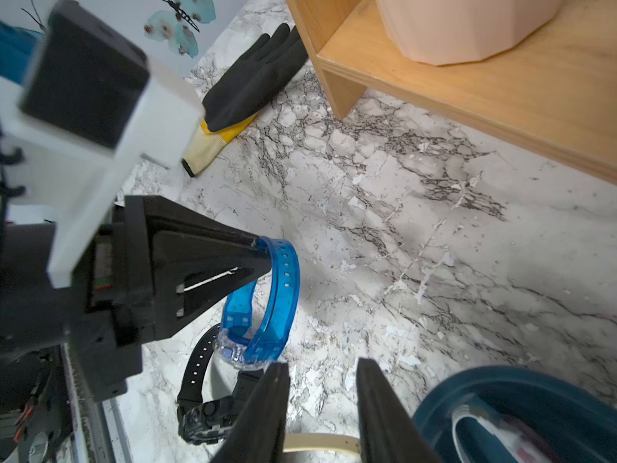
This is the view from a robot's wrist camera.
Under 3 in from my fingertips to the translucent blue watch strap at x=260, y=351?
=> Yep.
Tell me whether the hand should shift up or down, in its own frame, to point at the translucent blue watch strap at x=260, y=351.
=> Down.
